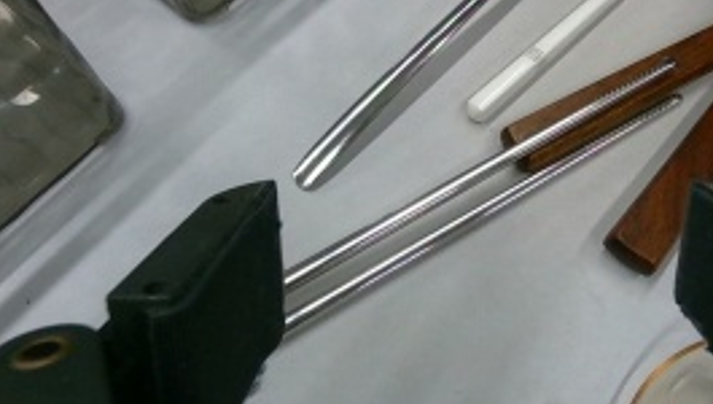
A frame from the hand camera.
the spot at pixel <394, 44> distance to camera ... 21 centimeters
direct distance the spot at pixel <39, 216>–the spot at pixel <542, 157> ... 16 centimeters
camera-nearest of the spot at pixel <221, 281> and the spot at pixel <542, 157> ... the spot at pixel <221, 281>
